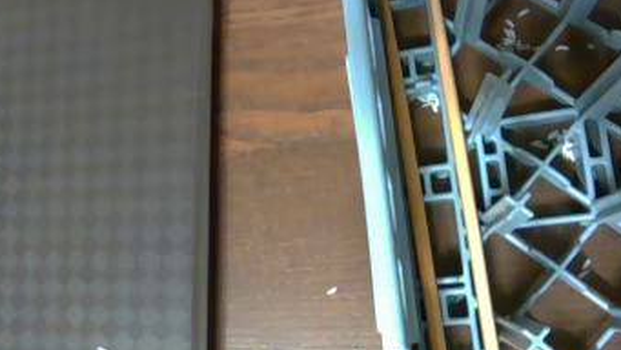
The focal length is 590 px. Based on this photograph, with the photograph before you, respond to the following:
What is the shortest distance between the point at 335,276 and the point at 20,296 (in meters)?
0.21

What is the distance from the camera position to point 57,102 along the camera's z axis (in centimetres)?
39.8

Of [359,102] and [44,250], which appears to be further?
[44,250]

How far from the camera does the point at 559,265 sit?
0.31 m

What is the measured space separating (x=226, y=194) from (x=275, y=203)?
0.106 ft

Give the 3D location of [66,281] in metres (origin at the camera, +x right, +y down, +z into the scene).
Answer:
(-0.162, 0.071, 0.374)

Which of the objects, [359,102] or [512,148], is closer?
[359,102]

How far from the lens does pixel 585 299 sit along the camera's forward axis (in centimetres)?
31.7

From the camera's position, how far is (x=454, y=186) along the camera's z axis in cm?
32.5

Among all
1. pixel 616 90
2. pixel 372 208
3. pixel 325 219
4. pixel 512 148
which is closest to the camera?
pixel 372 208

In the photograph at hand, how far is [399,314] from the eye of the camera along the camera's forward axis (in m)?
0.24

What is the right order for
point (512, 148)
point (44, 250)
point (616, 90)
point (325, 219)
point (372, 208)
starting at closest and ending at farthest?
point (372, 208)
point (616, 90)
point (512, 148)
point (325, 219)
point (44, 250)

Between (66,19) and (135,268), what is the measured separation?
184mm

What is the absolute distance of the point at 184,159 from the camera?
0.37 m

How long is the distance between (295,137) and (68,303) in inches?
7.28

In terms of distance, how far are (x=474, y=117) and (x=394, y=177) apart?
5.2 centimetres

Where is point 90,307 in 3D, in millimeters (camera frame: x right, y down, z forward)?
(-144, 86, 368)

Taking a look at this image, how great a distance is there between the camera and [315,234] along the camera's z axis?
35.3 cm

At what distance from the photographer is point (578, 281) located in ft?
1.02

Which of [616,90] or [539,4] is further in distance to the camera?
[539,4]

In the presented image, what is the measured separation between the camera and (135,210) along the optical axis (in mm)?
374

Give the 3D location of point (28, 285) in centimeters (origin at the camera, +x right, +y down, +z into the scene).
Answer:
(-19.2, 7.4, 37.8)

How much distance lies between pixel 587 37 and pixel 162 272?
275 mm
